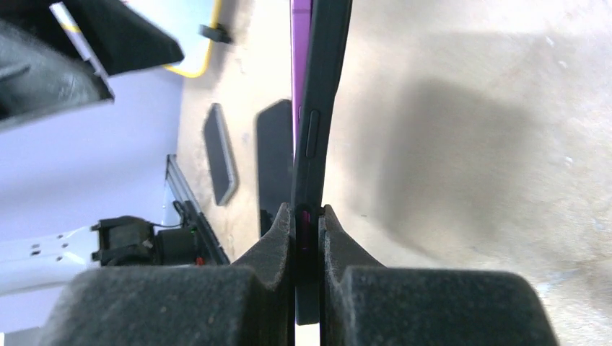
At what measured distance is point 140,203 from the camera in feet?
2.472

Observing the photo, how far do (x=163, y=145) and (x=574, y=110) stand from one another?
0.745m

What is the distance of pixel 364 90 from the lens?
22.6 centimetres

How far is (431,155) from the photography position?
184 mm

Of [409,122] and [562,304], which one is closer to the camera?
[562,304]

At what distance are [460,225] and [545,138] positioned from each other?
0.195 feet

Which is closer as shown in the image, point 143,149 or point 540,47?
point 540,47

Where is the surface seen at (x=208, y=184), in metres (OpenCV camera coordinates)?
(-0.172, 0.011, 0.521)

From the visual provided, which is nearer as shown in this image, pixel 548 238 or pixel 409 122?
pixel 548 238

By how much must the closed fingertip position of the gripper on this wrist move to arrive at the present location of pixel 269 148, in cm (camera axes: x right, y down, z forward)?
(-4.3, -4.6, 17.9)

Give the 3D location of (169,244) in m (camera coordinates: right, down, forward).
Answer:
(-0.224, 0.103, 0.489)

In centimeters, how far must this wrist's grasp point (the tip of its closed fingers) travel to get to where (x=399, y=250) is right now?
8.6

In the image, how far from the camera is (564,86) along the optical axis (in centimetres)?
13.2

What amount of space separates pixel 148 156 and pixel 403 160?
2.202 ft

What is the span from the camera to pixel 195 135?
573mm

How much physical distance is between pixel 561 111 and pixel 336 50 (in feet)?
0.366

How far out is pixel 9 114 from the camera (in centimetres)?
16.1

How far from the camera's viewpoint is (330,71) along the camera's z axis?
0.087 meters

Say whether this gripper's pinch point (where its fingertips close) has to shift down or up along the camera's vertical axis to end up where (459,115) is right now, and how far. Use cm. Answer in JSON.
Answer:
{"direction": "up", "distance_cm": 4.9}

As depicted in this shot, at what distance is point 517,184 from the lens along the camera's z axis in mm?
147

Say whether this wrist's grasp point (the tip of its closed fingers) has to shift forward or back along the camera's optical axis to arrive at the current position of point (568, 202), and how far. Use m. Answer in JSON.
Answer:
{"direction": "back", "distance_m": 0.018}

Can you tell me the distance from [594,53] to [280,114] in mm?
236

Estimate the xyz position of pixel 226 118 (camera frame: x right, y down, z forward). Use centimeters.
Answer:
(-12.1, -8.5, 44.6)

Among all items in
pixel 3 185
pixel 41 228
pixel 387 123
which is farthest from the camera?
pixel 41 228

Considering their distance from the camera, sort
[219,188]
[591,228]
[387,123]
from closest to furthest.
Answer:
[591,228], [387,123], [219,188]

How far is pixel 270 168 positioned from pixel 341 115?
0.110 m

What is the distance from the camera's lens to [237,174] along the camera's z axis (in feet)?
1.374
